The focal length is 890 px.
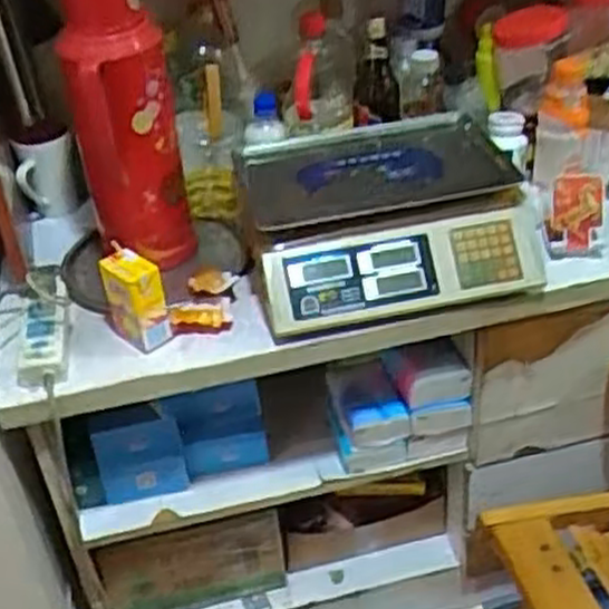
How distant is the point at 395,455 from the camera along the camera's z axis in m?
1.204

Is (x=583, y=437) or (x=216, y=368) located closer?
(x=216, y=368)

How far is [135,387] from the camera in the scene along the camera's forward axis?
1011 mm

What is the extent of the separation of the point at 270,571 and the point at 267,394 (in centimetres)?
31.3

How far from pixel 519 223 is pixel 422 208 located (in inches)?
4.54

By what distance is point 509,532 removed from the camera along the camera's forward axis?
1.125m

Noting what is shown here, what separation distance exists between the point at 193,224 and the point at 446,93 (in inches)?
15.04

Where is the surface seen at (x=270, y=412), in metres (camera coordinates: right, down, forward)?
(-0.046, 0.147, 1.208)

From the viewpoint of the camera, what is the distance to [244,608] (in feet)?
4.344

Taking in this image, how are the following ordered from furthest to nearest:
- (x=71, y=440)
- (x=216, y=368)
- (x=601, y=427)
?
1. (x=601, y=427)
2. (x=71, y=440)
3. (x=216, y=368)

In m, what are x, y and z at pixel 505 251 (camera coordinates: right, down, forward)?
(0.234, -0.061, 1.050)

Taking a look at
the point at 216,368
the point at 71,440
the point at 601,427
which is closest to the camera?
the point at 216,368

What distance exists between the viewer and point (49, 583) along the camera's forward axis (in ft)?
3.704

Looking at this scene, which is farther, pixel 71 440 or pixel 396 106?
pixel 396 106

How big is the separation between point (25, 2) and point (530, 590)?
39.09 inches

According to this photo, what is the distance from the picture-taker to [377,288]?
103.1 centimetres

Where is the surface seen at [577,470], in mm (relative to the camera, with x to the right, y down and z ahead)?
(395, 240, 1292)

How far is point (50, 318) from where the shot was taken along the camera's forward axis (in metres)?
1.053

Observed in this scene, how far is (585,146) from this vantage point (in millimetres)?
1181

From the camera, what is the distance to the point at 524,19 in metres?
1.281

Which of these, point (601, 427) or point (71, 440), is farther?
point (601, 427)

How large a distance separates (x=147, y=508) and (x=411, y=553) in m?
0.437

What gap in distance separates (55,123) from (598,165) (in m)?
0.729
